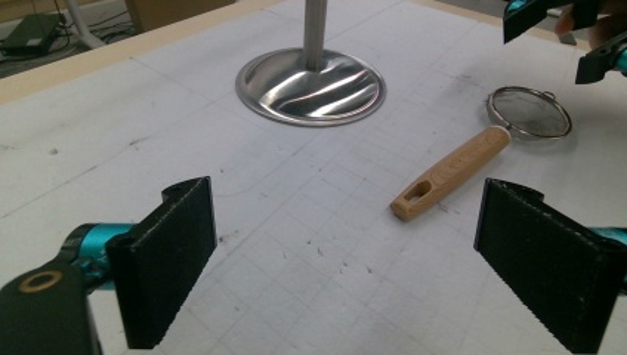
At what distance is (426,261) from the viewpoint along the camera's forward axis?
192 millimetres

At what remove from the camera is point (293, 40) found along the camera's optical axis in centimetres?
40.2

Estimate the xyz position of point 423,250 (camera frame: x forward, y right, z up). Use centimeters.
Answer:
(19.7, 6.8, -4.5)

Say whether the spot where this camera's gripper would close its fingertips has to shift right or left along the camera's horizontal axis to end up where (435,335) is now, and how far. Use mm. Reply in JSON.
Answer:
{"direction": "right", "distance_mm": 52}

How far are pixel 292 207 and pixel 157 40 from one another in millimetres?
307

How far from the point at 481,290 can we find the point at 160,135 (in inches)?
9.93

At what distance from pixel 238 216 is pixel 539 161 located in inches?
9.65

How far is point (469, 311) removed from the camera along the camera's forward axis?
0.172 metres

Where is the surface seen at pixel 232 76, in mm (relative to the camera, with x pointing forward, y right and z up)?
(331, -84, 105)

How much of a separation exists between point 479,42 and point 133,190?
454 mm

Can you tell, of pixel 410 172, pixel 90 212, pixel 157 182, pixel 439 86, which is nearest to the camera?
pixel 90 212

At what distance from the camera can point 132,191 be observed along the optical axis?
216mm

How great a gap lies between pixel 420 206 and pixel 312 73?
0.185 metres

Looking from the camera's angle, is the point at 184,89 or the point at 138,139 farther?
the point at 184,89

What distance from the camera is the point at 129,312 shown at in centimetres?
6.4

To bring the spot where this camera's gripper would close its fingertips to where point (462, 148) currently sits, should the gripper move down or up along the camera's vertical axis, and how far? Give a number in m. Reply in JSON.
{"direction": "up", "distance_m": 0.029}

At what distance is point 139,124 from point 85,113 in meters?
0.052

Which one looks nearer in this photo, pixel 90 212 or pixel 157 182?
pixel 90 212

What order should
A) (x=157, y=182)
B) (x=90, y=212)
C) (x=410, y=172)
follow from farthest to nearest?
(x=410, y=172)
(x=157, y=182)
(x=90, y=212)

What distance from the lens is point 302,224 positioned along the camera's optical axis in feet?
0.675

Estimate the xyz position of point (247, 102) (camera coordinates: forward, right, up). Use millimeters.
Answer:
(293, -60, 68)

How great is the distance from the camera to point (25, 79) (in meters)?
0.312

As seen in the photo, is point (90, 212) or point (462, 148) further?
point (462, 148)

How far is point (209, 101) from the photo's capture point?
0.297 m

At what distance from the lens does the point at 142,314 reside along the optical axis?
6.5 cm

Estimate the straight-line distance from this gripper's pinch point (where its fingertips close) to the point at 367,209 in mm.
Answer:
108

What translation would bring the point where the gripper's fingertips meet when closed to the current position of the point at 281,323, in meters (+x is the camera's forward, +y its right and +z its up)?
(0.049, -0.026, -0.066)
